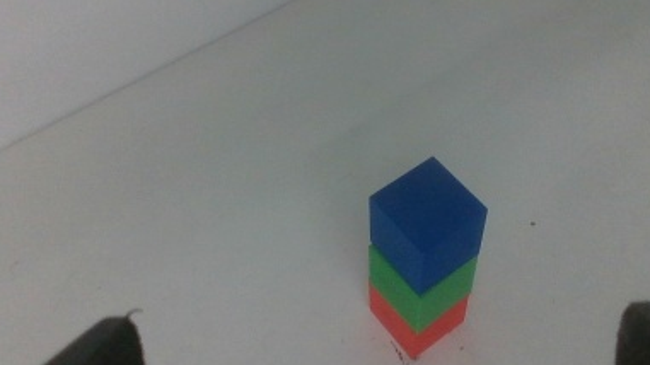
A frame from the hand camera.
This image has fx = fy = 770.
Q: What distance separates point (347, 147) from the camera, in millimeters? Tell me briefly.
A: The z-distance from the camera to point (347, 147) is 666 mm.
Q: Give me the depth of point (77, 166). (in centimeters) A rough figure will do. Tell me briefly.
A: The distance from the camera to point (77, 166) is 68 cm.
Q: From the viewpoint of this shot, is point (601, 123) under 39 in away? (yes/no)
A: yes
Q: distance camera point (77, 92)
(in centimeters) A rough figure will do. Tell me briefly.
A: Point (77, 92) lies at roughly 71 cm from the camera.
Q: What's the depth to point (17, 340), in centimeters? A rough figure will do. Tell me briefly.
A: The distance between the lens and point (17, 340) is 59 cm.
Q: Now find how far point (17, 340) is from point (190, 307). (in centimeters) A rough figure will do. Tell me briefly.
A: A straight line from point (190, 307) to point (17, 340) would be 13 cm long.
